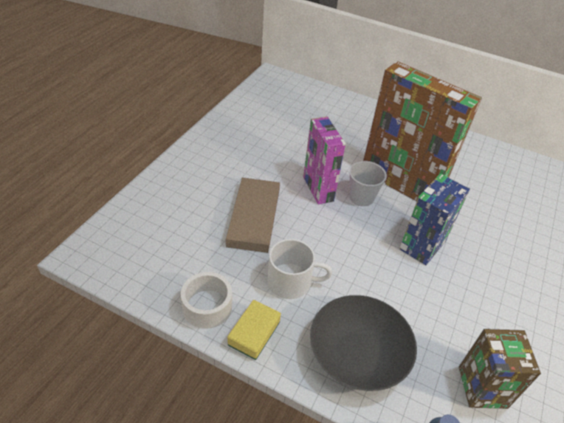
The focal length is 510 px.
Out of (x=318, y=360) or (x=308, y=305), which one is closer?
(x=318, y=360)

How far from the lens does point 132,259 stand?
3.324 feet

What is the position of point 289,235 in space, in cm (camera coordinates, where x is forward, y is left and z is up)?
(108.7, -1.5, -5.1)

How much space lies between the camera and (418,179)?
45.16 inches

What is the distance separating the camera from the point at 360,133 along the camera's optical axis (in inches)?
53.44

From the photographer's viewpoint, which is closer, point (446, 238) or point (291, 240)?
point (291, 240)

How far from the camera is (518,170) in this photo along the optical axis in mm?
1295

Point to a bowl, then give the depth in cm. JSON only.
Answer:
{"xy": [363, 342], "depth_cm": 91.3}

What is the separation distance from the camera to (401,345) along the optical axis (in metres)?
0.893

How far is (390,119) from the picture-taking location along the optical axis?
1.108 meters

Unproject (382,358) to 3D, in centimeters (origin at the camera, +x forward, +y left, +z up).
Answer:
(89.4, -17.8, -25.9)

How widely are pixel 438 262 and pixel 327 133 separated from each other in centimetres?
35.7

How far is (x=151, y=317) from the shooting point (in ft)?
3.035

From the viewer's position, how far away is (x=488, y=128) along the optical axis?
1.375 m

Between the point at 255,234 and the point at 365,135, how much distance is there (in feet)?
1.594

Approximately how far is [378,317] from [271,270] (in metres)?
0.214

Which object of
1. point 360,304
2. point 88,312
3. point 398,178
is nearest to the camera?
point 360,304

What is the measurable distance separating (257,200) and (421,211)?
0.352m

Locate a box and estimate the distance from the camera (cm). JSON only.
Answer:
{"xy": [323, 159], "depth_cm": 107.1}
